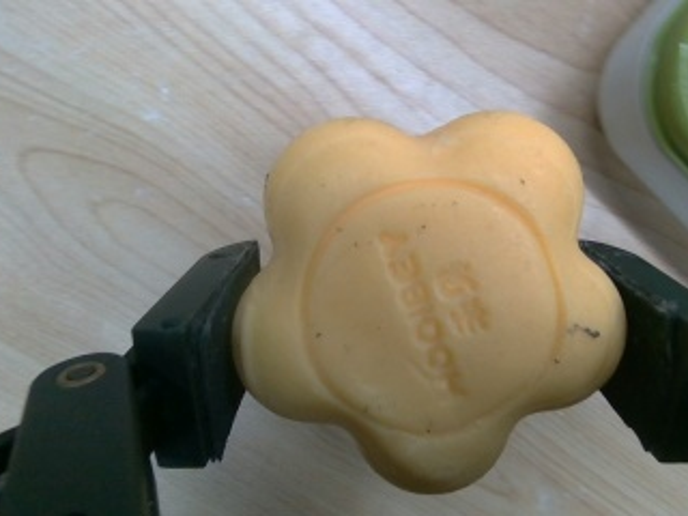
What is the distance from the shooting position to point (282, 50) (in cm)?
12.3

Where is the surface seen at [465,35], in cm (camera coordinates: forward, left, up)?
(12.2, -3.3, 6.0)

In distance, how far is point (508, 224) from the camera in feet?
0.182

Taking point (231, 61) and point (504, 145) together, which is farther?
point (231, 61)

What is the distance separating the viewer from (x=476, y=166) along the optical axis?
58 mm

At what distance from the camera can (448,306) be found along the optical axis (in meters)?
0.056

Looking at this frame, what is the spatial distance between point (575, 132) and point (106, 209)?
0.128m

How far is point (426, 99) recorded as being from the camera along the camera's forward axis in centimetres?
12.4

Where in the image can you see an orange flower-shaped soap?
(422, 295)

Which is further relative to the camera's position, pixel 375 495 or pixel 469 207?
pixel 375 495

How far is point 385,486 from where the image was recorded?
0.137m

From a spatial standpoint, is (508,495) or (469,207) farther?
(508,495)

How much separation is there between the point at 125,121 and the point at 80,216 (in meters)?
0.028

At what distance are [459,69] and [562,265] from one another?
83 millimetres

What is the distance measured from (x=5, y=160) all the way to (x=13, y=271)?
0.029 meters

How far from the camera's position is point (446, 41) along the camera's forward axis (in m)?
0.123

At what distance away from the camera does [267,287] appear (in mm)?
65

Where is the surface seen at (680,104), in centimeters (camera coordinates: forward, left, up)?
(9.4, -7.3, 3.4)
